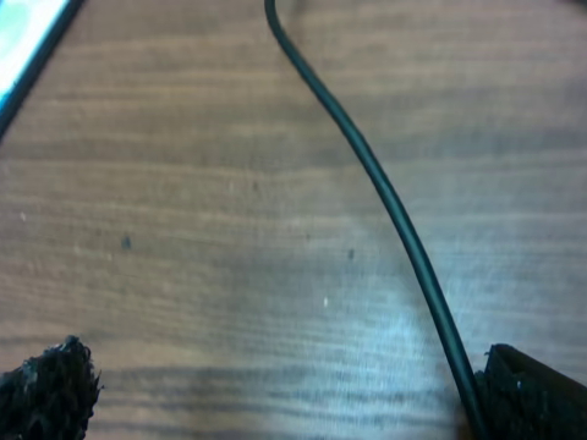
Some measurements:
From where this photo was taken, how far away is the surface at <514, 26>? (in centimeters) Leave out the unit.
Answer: 15.9
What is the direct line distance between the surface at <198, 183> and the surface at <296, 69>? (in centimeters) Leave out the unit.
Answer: 6.9
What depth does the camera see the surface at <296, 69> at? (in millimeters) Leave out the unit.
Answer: 182
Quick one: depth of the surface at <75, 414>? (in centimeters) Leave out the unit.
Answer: 8.6
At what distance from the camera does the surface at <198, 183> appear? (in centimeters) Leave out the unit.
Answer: 17.0
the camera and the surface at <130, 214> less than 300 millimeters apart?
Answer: Yes
